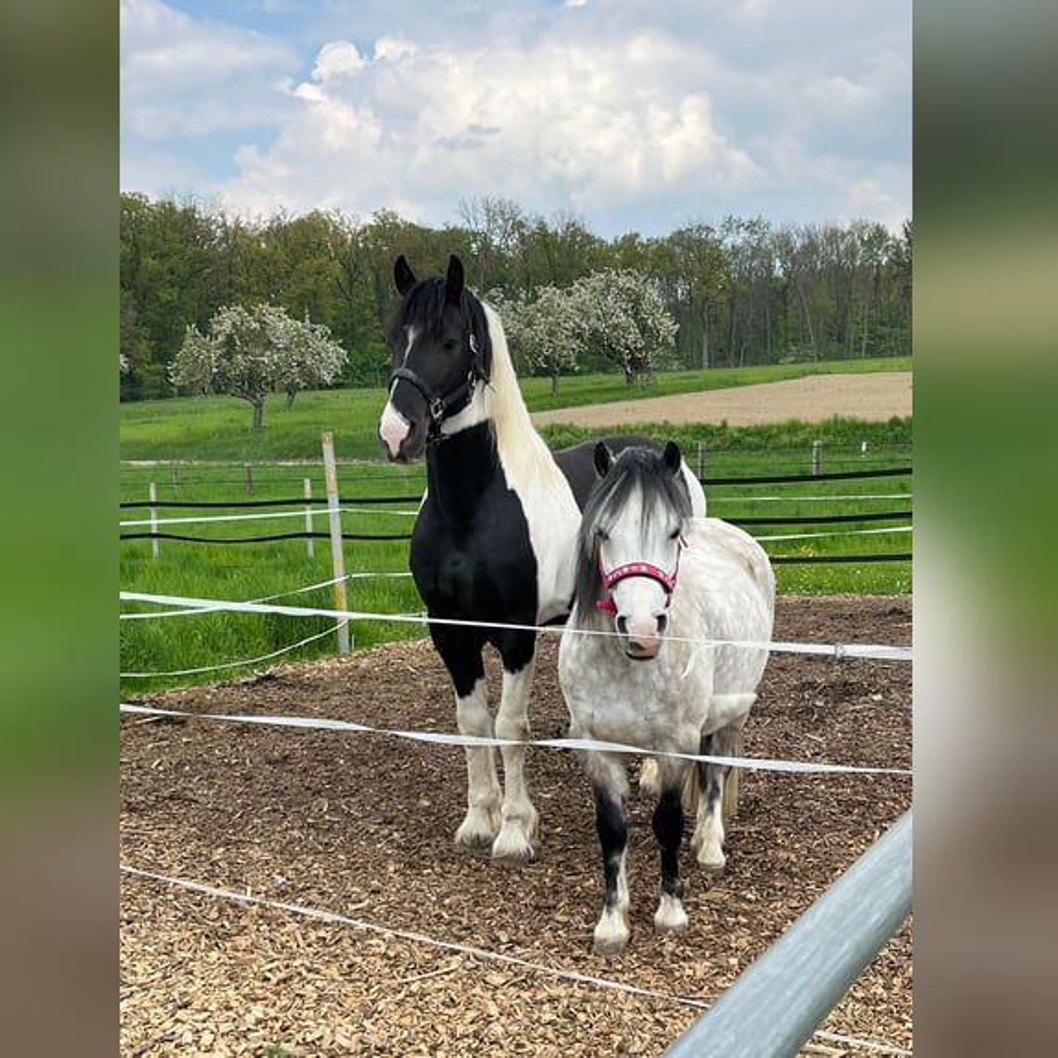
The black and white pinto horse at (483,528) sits 14.1 feet from the camera.
